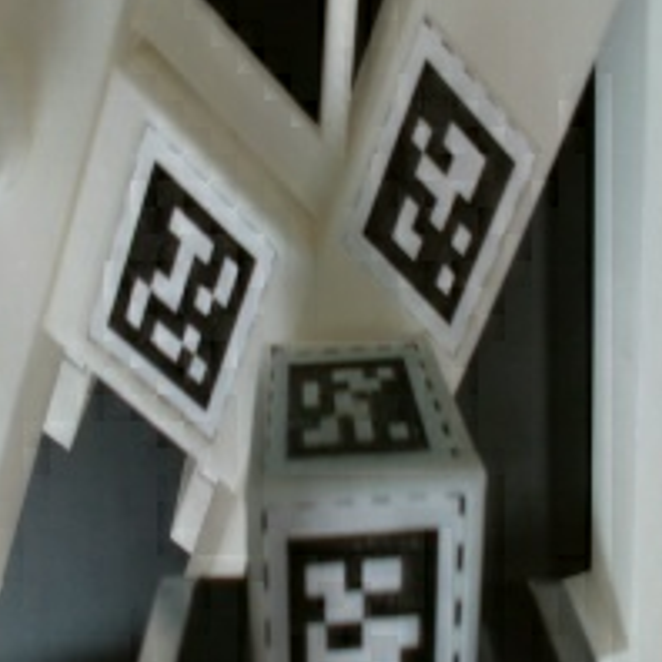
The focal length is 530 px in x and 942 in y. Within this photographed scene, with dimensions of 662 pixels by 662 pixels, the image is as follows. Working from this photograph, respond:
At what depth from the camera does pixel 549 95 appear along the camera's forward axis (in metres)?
0.100

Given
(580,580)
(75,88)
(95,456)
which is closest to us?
(75,88)

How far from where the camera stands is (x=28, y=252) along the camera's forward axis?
9.4cm

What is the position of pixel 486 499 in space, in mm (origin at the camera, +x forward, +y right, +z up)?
(227, 67, -41)

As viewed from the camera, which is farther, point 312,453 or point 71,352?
point 71,352

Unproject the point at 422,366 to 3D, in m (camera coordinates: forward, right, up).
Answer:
(0.085, 0.015, -0.003)

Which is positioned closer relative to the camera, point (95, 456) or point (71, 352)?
point (71, 352)

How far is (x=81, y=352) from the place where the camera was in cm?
10.0

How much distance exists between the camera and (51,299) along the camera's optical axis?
0.098 meters

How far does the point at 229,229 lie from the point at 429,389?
0.138 ft

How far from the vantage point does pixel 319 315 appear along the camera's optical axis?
104mm

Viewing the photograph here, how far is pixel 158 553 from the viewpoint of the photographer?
0.220 m

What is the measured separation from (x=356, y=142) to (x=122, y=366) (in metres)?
0.051

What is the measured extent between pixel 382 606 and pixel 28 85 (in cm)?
7.6

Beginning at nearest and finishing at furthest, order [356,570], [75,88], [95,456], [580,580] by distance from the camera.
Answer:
[356,570] → [75,88] → [95,456] → [580,580]

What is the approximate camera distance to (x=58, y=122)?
9.1cm

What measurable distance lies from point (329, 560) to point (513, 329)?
16.3cm

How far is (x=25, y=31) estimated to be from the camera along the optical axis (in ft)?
0.290

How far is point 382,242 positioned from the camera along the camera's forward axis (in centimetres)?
10.2

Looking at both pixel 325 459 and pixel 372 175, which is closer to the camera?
pixel 325 459

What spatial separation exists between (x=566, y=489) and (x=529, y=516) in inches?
0.66

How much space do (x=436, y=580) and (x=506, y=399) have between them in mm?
160

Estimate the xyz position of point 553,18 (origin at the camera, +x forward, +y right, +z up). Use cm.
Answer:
(9.7, 4.0, 3.2)
